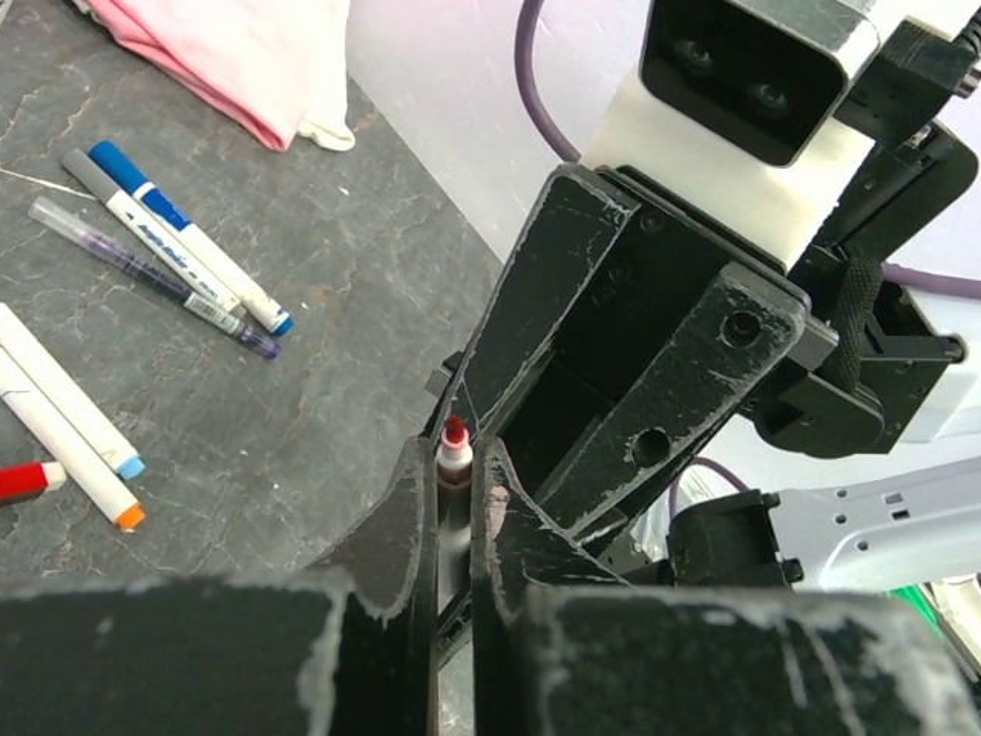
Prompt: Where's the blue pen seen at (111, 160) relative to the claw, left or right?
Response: I'm going with left.

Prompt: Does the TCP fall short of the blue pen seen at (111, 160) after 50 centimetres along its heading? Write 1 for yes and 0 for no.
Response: 0

